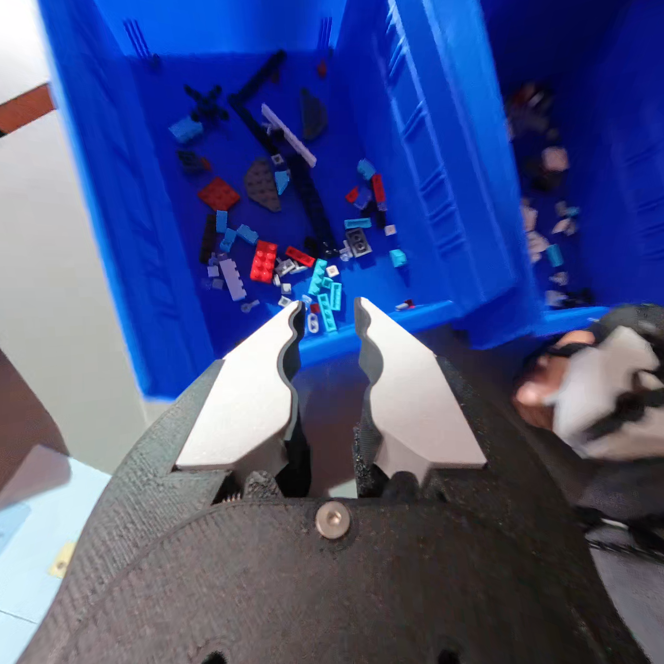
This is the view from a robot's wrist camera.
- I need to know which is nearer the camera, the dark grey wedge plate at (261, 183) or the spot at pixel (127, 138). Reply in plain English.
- The spot at pixel (127, 138) is in front.
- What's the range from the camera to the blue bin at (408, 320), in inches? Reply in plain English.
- I'd say 8.2 in.
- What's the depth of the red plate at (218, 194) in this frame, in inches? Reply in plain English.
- The red plate at (218, 194) sits about 8.9 in away.
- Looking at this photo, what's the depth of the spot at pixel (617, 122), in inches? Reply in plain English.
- 10.9 in.
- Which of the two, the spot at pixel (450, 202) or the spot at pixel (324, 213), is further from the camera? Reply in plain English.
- The spot at pixel (324, 213), by depth.
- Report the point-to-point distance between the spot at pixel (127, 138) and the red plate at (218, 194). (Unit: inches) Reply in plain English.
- Around 2.5 in.
